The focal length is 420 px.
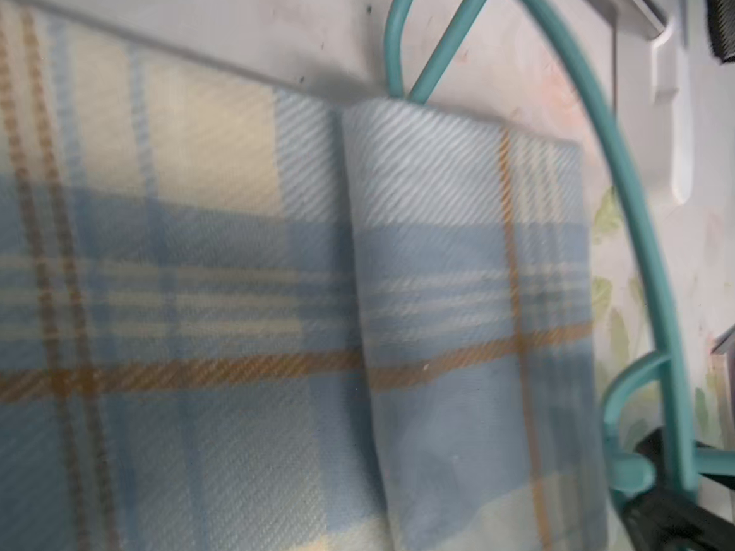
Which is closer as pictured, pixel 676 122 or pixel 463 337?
pixel 463 337

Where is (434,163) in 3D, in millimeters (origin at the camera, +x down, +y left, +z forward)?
(-35, -24, 147)

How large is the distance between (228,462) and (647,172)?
0.30 meters

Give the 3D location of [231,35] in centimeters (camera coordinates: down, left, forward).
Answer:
(-7.6, 4.4, 16.8)

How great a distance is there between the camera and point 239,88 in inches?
5.77

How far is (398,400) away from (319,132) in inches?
3.51

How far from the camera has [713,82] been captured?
440 mm

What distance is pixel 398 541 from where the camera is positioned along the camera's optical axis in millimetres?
139

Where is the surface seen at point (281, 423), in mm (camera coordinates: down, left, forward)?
(44, 26, 137)

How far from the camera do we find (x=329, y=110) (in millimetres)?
160

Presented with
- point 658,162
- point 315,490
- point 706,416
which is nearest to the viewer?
point 315,490

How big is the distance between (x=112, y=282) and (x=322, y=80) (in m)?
0.11

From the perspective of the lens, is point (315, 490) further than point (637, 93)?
No

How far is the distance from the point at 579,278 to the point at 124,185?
17.1cm

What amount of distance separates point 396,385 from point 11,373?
94 millimetres

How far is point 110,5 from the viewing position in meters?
0.15

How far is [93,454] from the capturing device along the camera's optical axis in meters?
0.12

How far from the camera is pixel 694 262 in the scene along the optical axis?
37.3cm

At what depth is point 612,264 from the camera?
287 millimetres

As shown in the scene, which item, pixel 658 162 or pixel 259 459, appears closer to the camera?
pixel 259 459

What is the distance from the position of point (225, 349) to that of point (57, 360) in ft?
0.12

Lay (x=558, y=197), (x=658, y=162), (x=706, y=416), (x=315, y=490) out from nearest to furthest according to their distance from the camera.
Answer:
(x=315, y=490)
(x=558, y=197)
(x=658, y=162)
(x=706, y=416)

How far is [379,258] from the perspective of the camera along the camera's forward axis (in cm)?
14.1
